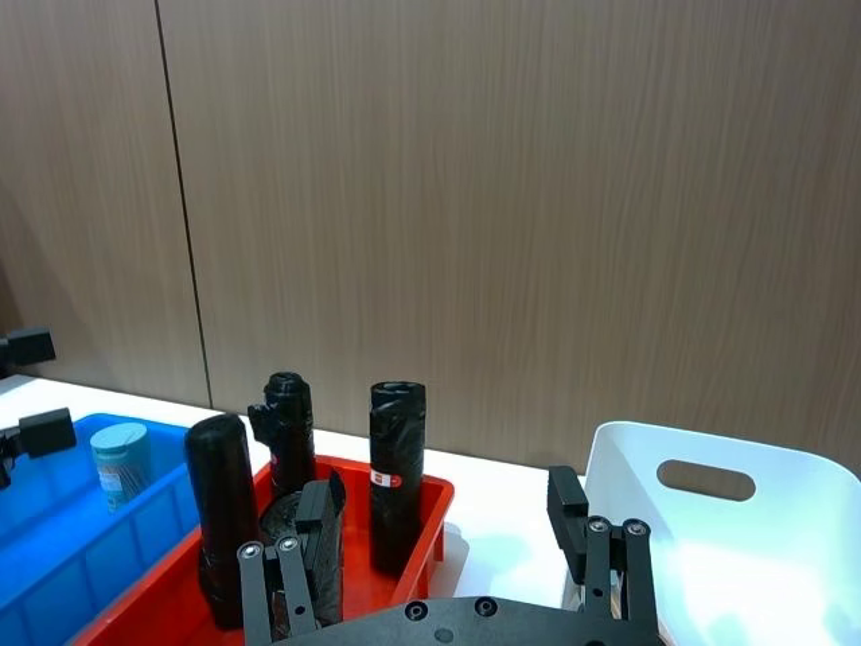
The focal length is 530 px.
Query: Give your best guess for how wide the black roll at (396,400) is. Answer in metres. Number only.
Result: 0.040
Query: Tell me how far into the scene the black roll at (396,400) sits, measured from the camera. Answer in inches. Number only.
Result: 16.6
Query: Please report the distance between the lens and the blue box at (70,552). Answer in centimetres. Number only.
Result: 38.3
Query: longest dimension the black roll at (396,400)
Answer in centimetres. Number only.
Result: 16.3
